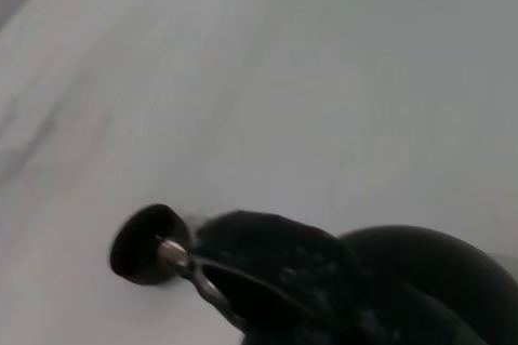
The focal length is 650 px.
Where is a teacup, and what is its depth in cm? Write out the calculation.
Pixel: (145, 244)
Edges: (132, 282), (169, 208)
Span in the image = sqrt((169 - 132)^2 + (282 - 208)^2) = 83 px
Physical span ≈ 5.1 cm
Distance from the camera = focal length * physical span / span in the image = 650 * 5.1 / 83 = 39.9 cm
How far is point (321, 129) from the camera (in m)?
0.459
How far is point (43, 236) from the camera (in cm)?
53.4
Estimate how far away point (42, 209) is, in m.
0.558
